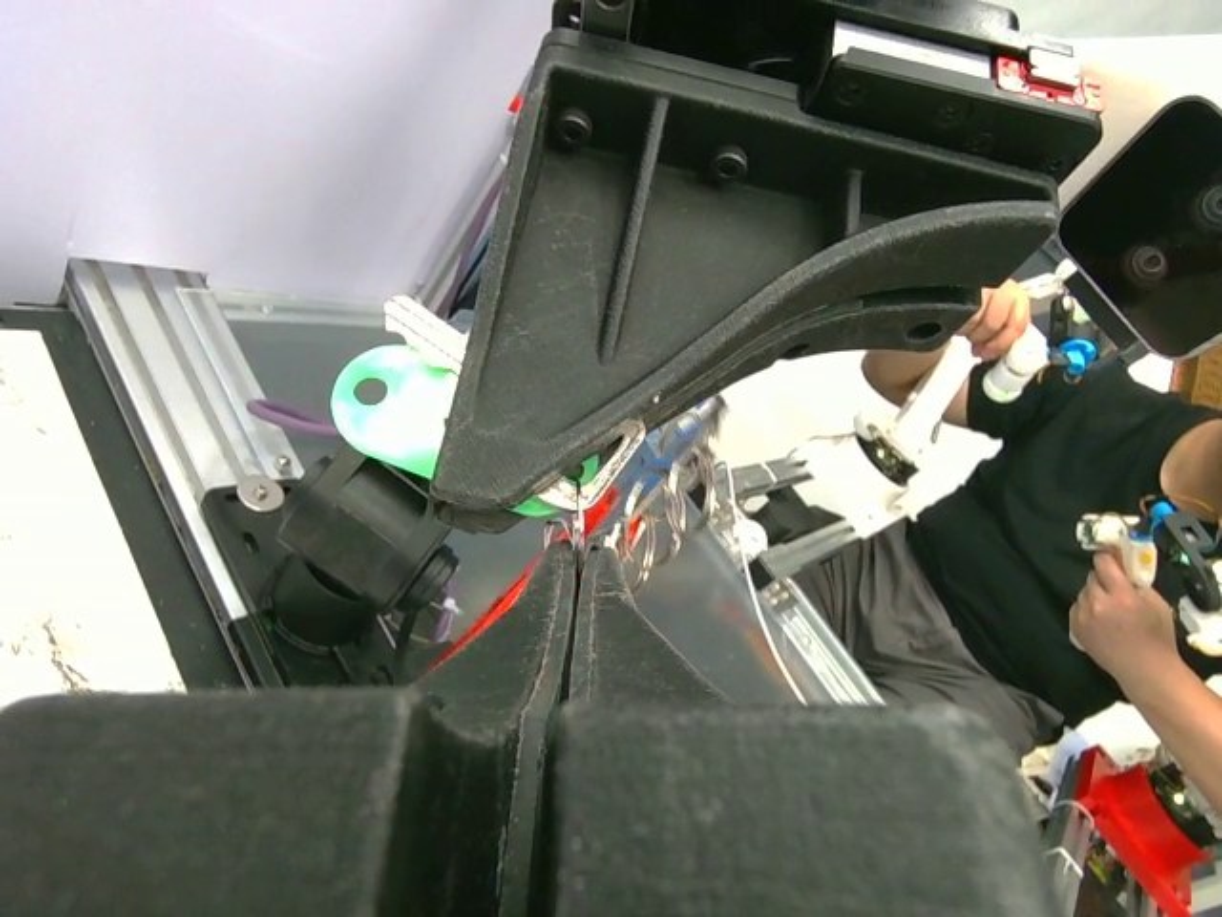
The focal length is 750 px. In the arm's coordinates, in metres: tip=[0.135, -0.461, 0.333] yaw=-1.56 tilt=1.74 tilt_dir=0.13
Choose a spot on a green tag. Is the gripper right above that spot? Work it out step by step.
Green tag: pixel (392, 400)
Where the gripper would land: below the picture
Offset right in the picture: about -0.047 m
Offset up in the picture: about 0.004 m
Picture right, in the arm's axes = (cos(yaw), sin(yaw)) = (cos(-1.56), sin(-1.56)) = (0.011, -1.000)
Picture up, in the arm's axes = (-sin(yaw), cos(yaw)) = (1.000, 0.011)
Move = offset right * picture right + offset up * picture up = -0.047 * (0.011, -1.000) + 0.004 * (1.000, 0.011) = (0.003, 0.047) m
Goal = tip + move = (0.135, -0.461) + (0.003, 0.047) = (0.138, -0.414) m
Distance to move = sqrt(0.003^2 + 0.047^2) = 0.047 m
Lined up (within 0.02 m)? 0.047 >= 0.02, so no
